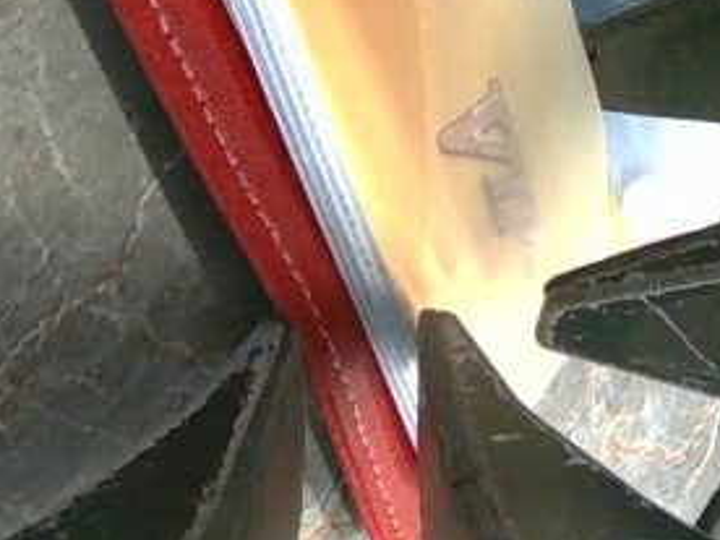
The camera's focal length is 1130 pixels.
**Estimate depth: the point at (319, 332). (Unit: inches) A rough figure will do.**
Somewhere near 6 in.

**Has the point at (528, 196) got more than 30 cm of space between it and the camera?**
Nope.

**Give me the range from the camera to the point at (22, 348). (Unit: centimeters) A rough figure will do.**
The depth is 13 cm.

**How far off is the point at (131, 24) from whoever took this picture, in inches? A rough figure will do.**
Somewhere near 5 in.

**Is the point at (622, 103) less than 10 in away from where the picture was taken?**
Yep.

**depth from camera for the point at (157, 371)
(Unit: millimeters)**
It's 140 mm away.

